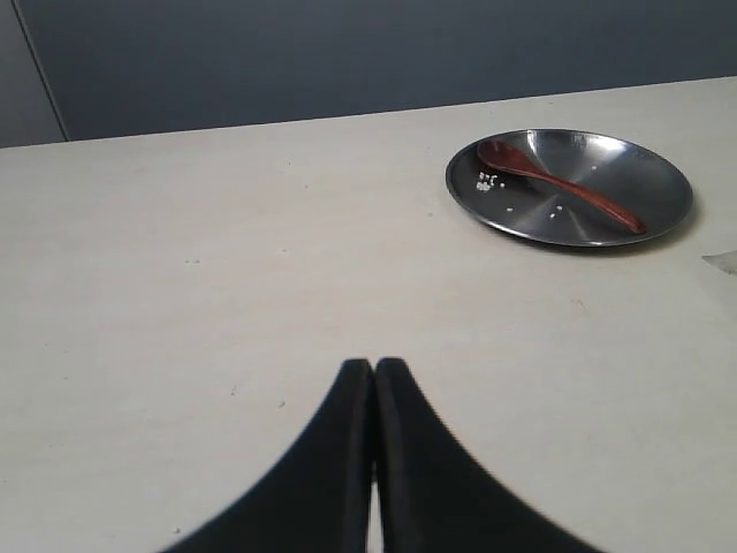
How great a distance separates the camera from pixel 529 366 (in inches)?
13.25

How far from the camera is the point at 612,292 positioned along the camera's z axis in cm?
38.8

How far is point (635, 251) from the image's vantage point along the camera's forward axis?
424 mm

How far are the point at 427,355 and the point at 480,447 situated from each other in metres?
0.068

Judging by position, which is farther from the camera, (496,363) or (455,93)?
(455,93)

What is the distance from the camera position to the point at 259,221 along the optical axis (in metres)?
0.478

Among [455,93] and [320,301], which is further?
[455,93]

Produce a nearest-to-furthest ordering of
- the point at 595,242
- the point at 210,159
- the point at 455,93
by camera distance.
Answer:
the point at 595,242
the point at 210,159
the point at 455,93

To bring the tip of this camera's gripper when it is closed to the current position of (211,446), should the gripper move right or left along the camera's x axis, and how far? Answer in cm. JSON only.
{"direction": "left", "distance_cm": 8.3}

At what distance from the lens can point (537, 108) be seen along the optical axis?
65.3cm

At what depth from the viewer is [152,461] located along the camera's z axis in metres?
0.295

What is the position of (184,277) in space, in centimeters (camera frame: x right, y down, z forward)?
(-13.4, 1.9, 42.1)

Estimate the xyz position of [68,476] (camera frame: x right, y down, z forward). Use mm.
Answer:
(-151, 114, 290)

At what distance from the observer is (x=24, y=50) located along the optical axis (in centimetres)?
76.0

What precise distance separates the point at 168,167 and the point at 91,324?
22.6 centimetres

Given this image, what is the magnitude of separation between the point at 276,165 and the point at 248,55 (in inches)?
11.11

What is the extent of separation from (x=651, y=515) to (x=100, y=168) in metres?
0.540

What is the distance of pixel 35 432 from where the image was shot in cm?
31.3

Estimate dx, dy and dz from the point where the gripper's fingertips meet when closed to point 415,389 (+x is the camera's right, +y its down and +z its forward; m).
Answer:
(0.007, -0.008, -0.021)

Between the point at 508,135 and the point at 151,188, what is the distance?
34.4cm

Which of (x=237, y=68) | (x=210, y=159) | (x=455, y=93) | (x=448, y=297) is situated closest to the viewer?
(x=448, y=297)

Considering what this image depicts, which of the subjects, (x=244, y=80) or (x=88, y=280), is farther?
(x=244, y=80)

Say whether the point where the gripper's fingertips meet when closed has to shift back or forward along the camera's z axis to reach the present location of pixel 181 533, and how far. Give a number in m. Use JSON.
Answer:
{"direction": "forward", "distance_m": 0.144}

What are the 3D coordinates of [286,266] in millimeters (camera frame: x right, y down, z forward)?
(-60, 12, 425)

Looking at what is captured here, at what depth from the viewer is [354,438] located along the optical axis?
0.278 ft

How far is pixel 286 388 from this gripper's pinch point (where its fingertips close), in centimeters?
22.1

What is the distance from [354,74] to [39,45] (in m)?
0.411
